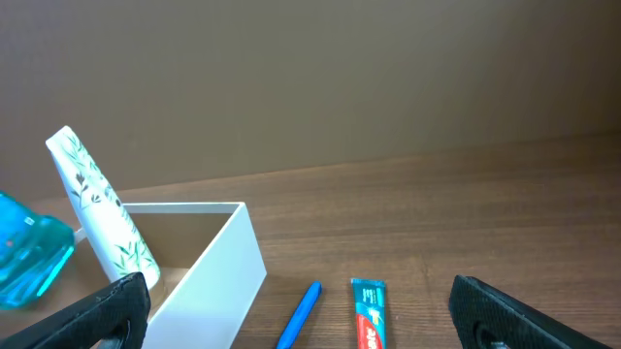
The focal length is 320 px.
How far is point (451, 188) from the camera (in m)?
0.475
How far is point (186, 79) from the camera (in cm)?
57.5
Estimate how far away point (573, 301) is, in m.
0.277
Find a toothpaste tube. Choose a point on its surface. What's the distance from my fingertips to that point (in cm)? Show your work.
Where the fingertips would meet: at (307, 288), depth ≈ 9.5 cm
Toothpaste tube: at (370, 289), depth ≈ 31.7 cm
Forward = object depth - fingertip depth = 31.7 - 9.5 = 22.2 cm
Right of the fingertips ≈ 6.3 cm
Down from the fingertips ≈ 8.3 cm
Straight-line distance = sqrt(forward^2 + right^2 + down^2) = sqrt(22.2^2 + 6.3^2 + 8.3^2) = 24.5 cm
